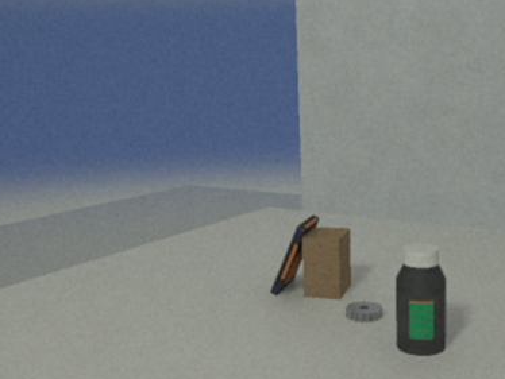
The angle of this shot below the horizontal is 9 degrees.
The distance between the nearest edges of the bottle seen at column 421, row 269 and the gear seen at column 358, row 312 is 1.8 inches.
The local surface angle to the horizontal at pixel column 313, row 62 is 90 degrees.
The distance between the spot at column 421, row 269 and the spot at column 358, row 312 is 4.4 inches.
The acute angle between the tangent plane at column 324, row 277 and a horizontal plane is 90 degrees.
